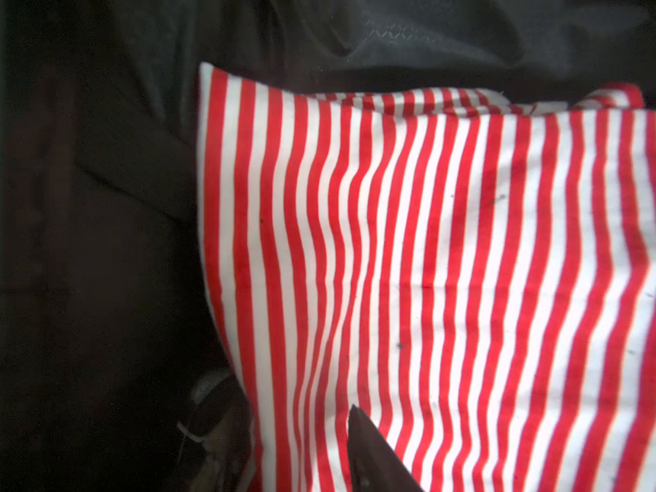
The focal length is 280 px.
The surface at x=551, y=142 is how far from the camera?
121 mm.

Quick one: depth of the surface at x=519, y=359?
128 mm.

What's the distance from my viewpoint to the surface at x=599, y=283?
118 mm.

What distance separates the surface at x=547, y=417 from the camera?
129 mm.

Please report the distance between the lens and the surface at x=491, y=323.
126 mm.

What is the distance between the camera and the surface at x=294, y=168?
113 mm.

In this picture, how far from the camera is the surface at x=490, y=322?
126 mm.

